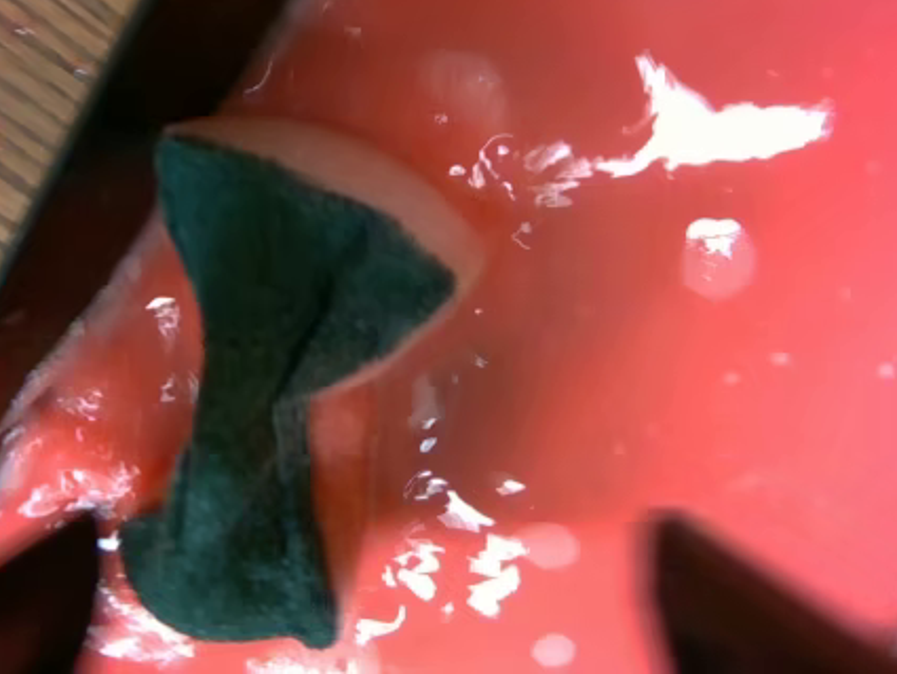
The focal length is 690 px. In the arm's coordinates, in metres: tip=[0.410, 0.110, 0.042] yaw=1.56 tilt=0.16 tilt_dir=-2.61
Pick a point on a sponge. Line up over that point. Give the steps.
Sponge: pixel (277, 370)
Spot straight below the gripper: (394, 401)
Offset right in the image ≈ -0.017 m
Offset up in the image ≈ 0.016 m
Image right, in the arm's axes = (cos(yaw), sin(yaw)) = (cos(1.56), sin(1.56)) = (0.011, 1.000)
Image up, in the arm's axes = (-sin(yaw), cos(yaw)) = (-1.000, 0.011)
Move = offset right · image right + offset up · image up = -0.017 · (0.011, 1.000) + 0.016 · (-1.000, 0.011) = (-0.016, -0.017) m
Goal = tip + move = (0.410, 0.110) + (-0.016, -0.017) = (0.394, 0.093) m
Length of the move = √((-0.016)² + (-0.017)²) = 0.023 m
Lined up before moving (within 0.02 m)? 0.023 ≥ 0.02, so no
